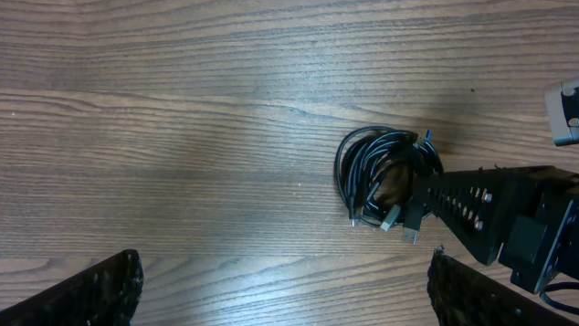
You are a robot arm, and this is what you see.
Prompt: Measured from the camera, is pixel [18, 202] farther than pixel [523, 275]? True or false?
Response: True

Prompt: Give me the depth of pixel [328, 280].
Response: About 32.6 centimetres

Prompt: Distance between pixel [316, 15] and pixel [462, 38] please
Response: About 15.7 centimetres

Prompt: Along the viewing direction, how far away is pixel [462, 38]?
Response: About 30.9 centimetres

Prompt: Camera distance of pixel [69, 183]?
Response: About 28.1 centimetres

